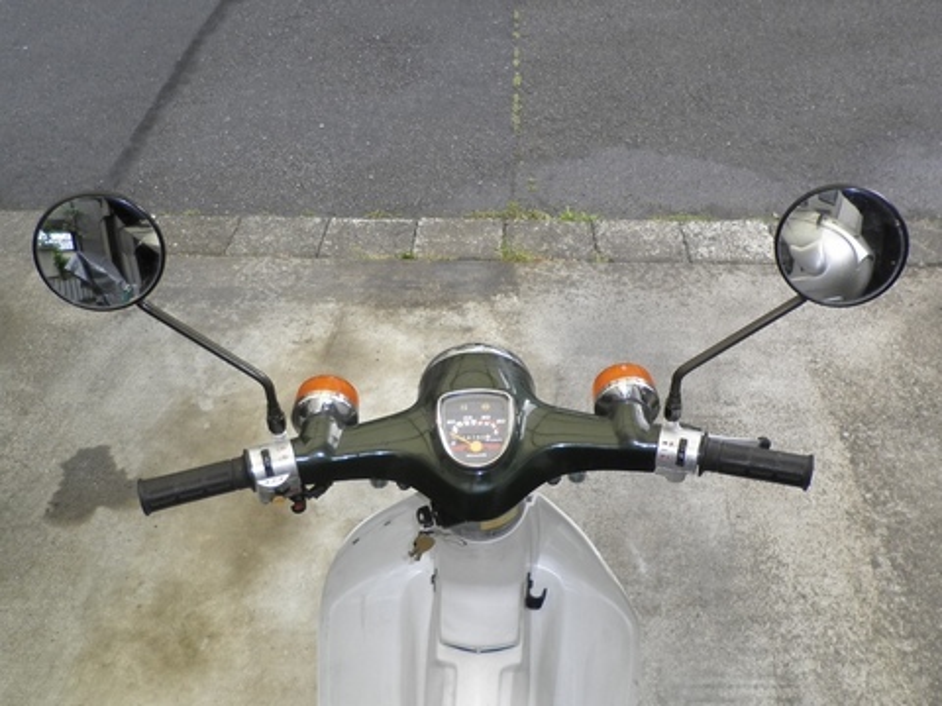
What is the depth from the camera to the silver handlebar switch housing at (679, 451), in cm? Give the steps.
Edges: (679, 422), (669, 481)
Actual span across the line of sight ~ 6.1 cm
Span in the image = sqrt((679 - 669)**2 + (481 - 422)**2) = 60 px
Focal length ~ 730 px
Depth = focal length * actual span / span in the image = 730 * 6.1 / 60 = 74.2 cm
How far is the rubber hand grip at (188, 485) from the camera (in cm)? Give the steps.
Edges: (139, 499), (247, 470)
Actual span across the line of sight ~ 11.1 cm
Span in the image = sqrt((247 - 139)**2 + (499 - 470)**2) = 112 px
Depth = focal length * actual span / span in the image = 730 * 11.1 / 112 = 72.3 cm
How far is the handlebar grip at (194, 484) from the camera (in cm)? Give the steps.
Edges: (138, 498), (246, 469)
Actual span across the line of sight ~ 11.0 cm
Span in the image = sqrt((246 - 138)**2 + (498 - 469)**2) = 112 px
Depth = focal length * actual span / span in the image = 730 * 11.0 / 112 = 71.7 cm
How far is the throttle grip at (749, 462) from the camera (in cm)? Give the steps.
Edges: (700, 452), (814, 468)
Actual span across the line of sight ~ 11.6 cm
Span in the image = sqrt((814 - 700)**2 + (468 - 452)**2) = 115 px
Depth = focal length * actual span / span in the image = 730 * 11.6 / 115 = 73.6 cm
